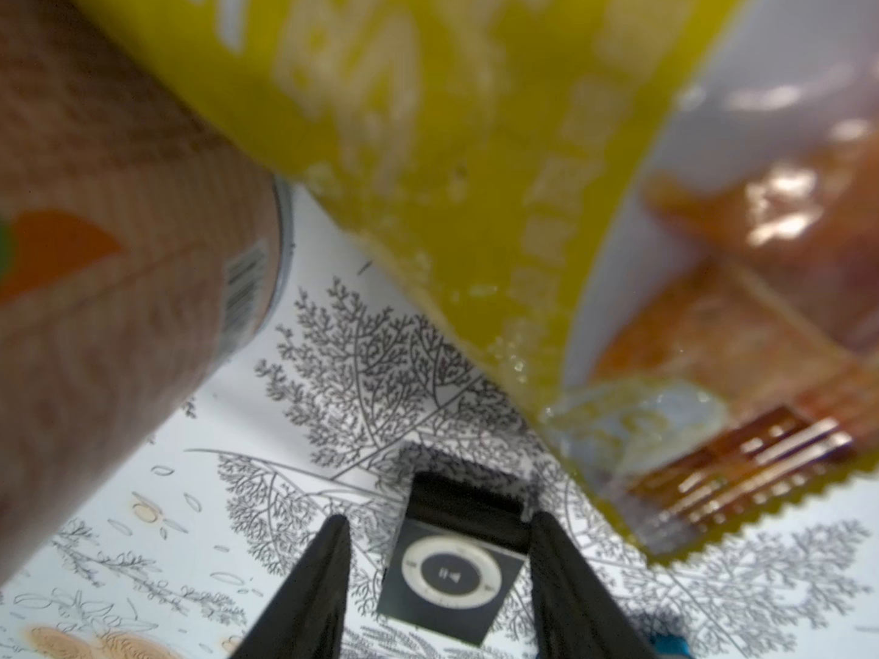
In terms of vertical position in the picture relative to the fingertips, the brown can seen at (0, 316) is further up.
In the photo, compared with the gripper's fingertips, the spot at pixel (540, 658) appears lower.
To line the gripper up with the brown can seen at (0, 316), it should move 3.5 centimetres to the left and 7.2 centimetres up.
